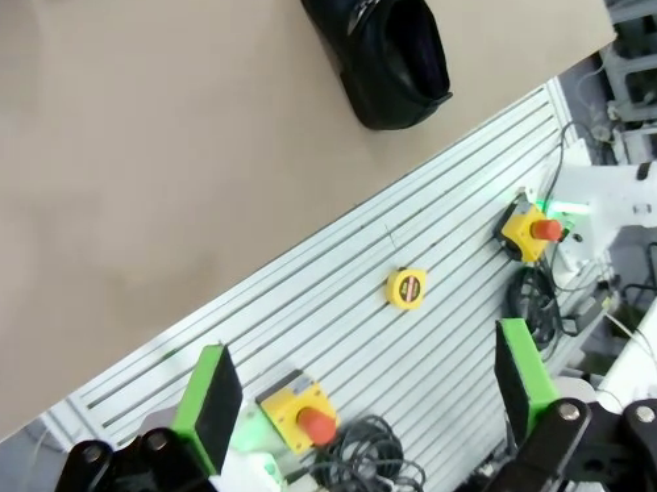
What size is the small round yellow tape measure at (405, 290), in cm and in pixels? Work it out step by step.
True size ≈ 5.8 cm
Edge pixels: (404, 308), (408, 268)
Size in the image = sqrt((408 - 404)^2 + (308 - 268)^2) = 40 px
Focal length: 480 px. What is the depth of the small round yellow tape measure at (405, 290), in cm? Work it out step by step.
Distance from the camera = focal length * true size / size in the image = 480 * 5.8 / 40 = 69.6 cm
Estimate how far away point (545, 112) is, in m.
0.901
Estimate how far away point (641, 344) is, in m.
0.968
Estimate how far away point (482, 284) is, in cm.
80.8
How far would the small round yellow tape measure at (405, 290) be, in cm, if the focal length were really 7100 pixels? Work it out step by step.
Distance from the camera = focal length * true size / size in the image = 7100 * 5.8 / 40 = 1029.5 cm
